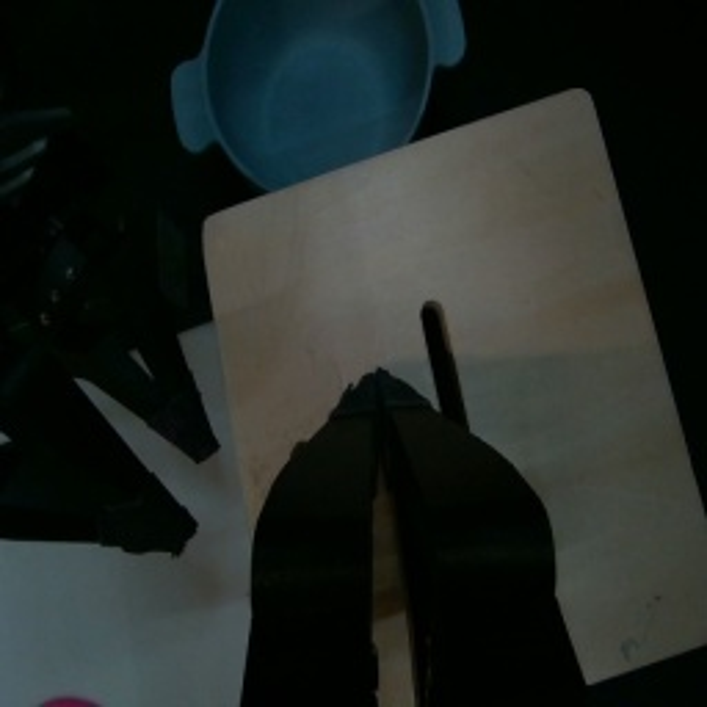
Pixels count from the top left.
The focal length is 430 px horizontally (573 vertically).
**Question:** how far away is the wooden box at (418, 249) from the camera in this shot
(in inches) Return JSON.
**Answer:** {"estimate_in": 5.7}

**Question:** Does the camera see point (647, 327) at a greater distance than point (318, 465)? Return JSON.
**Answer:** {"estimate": true}

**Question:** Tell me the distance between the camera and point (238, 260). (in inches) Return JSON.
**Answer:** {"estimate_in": 5.8}

